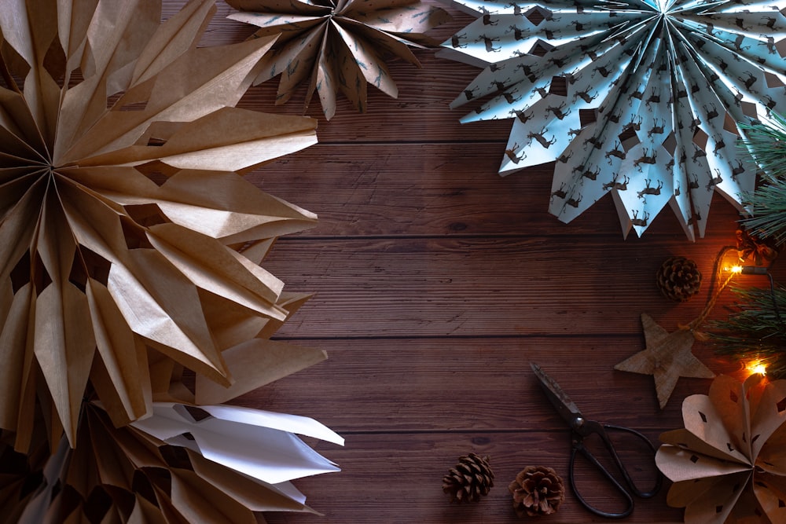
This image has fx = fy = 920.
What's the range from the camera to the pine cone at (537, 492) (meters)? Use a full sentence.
Looking through the camera, the pine cone at (537, 492) is about 0.879 meters away.
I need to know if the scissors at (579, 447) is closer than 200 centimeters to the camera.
yep
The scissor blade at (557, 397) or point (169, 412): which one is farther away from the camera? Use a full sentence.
Of the two, the scissor blade at (557, 397) and point (169, 412), the farther is the scissor blade at (557, 397).
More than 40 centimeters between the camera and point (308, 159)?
yep
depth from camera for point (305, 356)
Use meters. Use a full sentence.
Point (305, 356) has a depth from the camera of 0.805 meters.
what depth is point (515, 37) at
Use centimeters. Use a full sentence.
Along the camera's viewing axis, point (515, 37) is 87.5 centimeters out.
